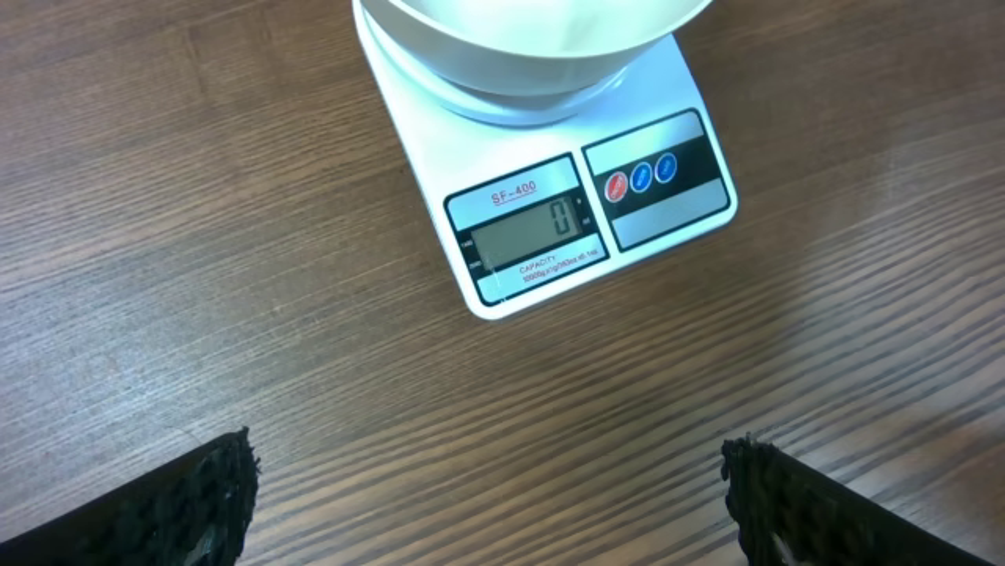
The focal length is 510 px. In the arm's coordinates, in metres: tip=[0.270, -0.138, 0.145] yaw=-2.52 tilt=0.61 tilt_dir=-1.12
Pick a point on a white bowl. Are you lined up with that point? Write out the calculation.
White bowl: pixel (553, 60)
Going straight down, the gripper lands at: (463, 398)
Offset right in the picture ≈ 0.023 m
Offset up in the picture ≈ 0.116 m
Picture right, in the arm's axes = (cos(yaw), sin(yaw)) = (cos(-2.52), sin(-2.52)) = (-0.813, -0.582)
Picture up, in the arm's axes = (-sin(yaw), cos(yaw)) = (0.582, -0.813)
Move = offset right × picture right + offset up × picture up = 0.023 × (-0.813, -0.582) + 0.116 × (0.582, -0.813) = (0.049, -0.108) m
New position = tip + move = (0.270, -0.138) + (0.049, -0.108) = (0.319, -0.246) m
Length of the move = √(0.049² + (-0.108)²) = 0.119 m
Lined up (within 0.02 m)? 0.119 ≥ 0.02, so no
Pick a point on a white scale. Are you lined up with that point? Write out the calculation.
White scale: pixel (567, 197)
Going straight down, the gripper lands at: (463, 398)
Offset right in the picture ≈ 0.047 m
Offset up in the picture ≈ 0.097 m
Picture right, in the arm's axes = (cos(yaw), sin(yaw)) = (cos(-2.52), sin(-2.52)) = (-0.813, -0.582)
Picture up, in the arm's axes = (-sin(yaw), cos(yaw)) = (0.582, -0.813)
Move = offset right × picture right + offset up × picture up = 0.047 × (-0.813, -0.582) + 0.097 × (0.582, -0.813) = (0.018, -0.106) m
New position = tip + move = (0.270, -0.138) + (0.018, -0.106) = (0.288, -0.244) m
Length of the move = √(0.018² + (-0.106)²) = 0.108 m
Lined up (within 0.02 m)? 0.108 ≥ 0.02, so no
